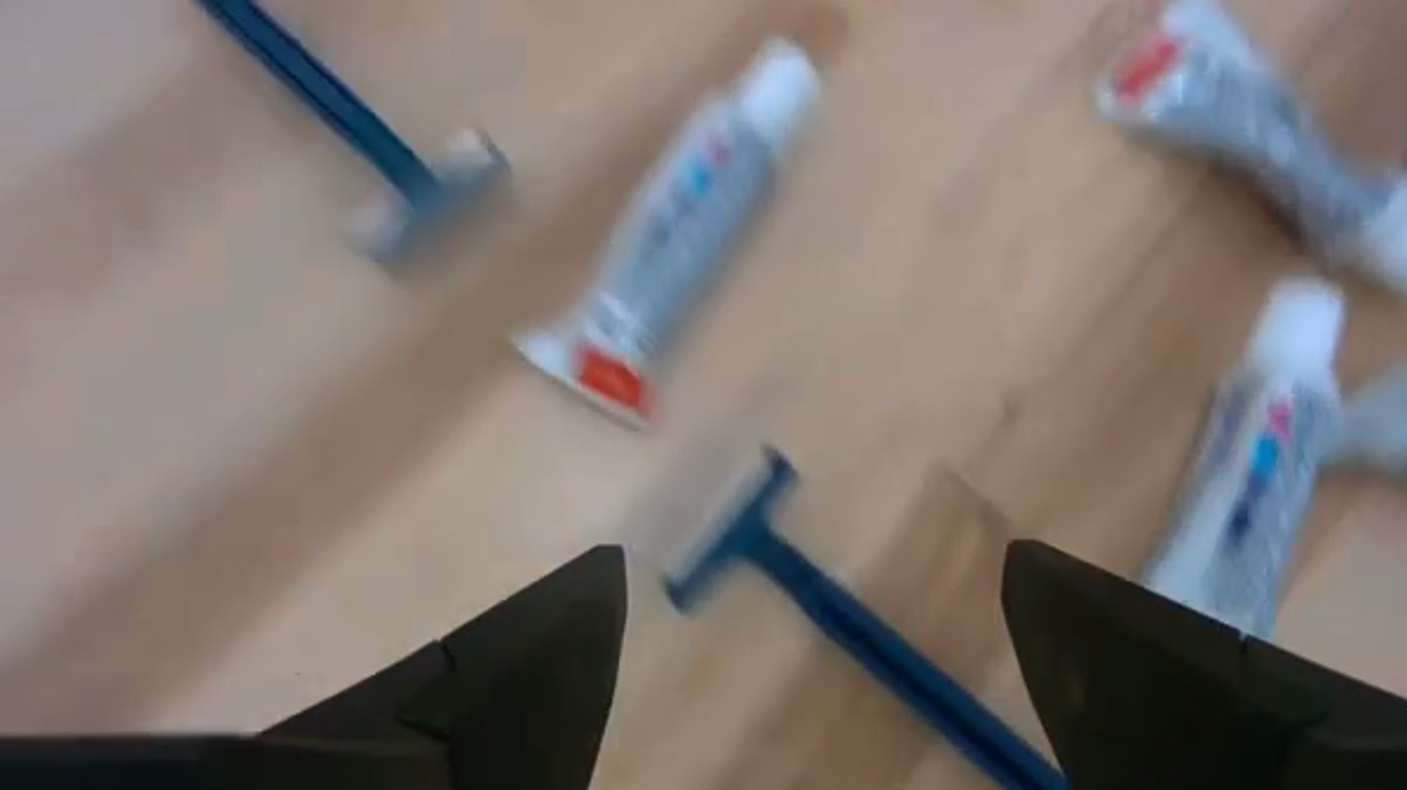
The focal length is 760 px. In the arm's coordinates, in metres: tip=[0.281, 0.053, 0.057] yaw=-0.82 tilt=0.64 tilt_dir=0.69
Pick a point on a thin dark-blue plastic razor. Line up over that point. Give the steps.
Thin dark-blue plastic razor: pixel (857, 622)
Where the gripper would land: (788, 597)
Error right in the image ≈ 0.015 m
Error up in the image ≈ -0.006 m
Image right, in the arm's axes = (cos(yaw), sin(yaw)) = (cos(-0.82), sin(-0.82)) = (0.682, -0.731)
Image up, in the arm's axes = (-sin(yaw), cos(yaw)) = (0.731, 0.682)
Move = error right · image right + error up · image up = 0.015 · (0.682, -0.731) + (-0.006) · (0.731, 0.682) = (0.006, -0.015) m
Goal = tip + move = (0.281, 0.053) + (0.006, -0.015) = (0.287, 0.038) m
Distance to move = √(0.006² + (-0.015)²) = 0.016 m
Lined up to begin with (within 0.02 m)? 0.016 < 0.02, so yes
